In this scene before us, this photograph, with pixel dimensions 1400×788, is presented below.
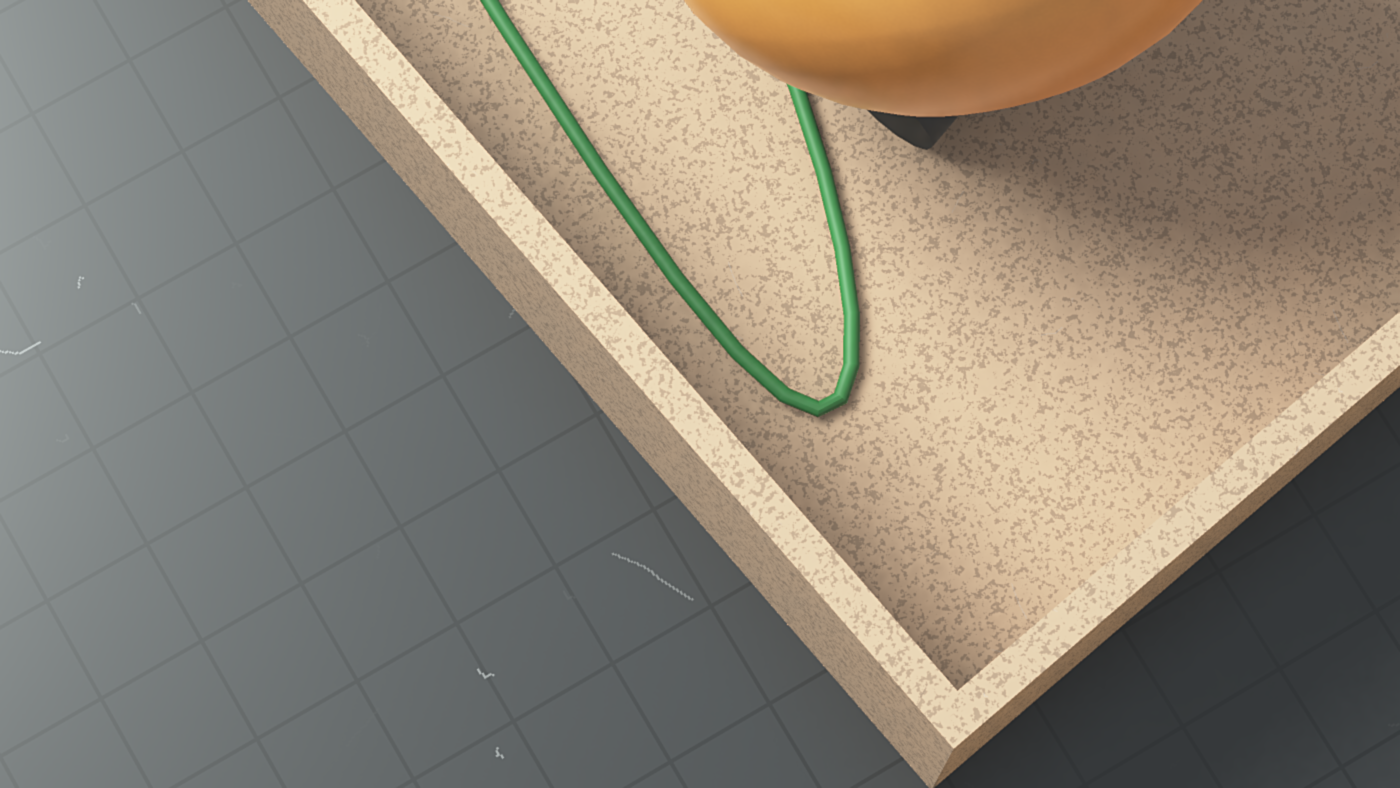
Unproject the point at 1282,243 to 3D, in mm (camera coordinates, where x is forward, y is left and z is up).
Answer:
(842, -135, 35)

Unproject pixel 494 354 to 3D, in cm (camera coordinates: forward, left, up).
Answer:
(83.9, 4.7, 0.9)

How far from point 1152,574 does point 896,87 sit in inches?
4.48

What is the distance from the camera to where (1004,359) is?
83.6 cm

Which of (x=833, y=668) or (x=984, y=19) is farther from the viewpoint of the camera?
(x=833, y=668)

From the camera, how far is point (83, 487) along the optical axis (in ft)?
2.730

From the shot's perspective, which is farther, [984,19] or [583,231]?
[583,231]

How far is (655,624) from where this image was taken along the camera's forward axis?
0.825m

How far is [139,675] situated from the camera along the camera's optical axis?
0.823 meters

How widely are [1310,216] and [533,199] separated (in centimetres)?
18.0

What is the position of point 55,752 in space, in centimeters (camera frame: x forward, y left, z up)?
(81.9, 14.5, -8.1)

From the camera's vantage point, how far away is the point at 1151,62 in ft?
2.793

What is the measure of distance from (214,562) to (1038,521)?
0.617 feet

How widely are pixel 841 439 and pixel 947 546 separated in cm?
3.4

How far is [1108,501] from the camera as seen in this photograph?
0.828m

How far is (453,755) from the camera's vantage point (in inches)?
32.23

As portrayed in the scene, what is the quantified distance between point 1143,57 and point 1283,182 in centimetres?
4.4

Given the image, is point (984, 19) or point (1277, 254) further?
point (1277, 254)

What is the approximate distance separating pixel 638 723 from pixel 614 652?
0.056ft

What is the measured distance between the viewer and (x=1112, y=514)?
0.828 meters

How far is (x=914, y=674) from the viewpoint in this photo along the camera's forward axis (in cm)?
74.7
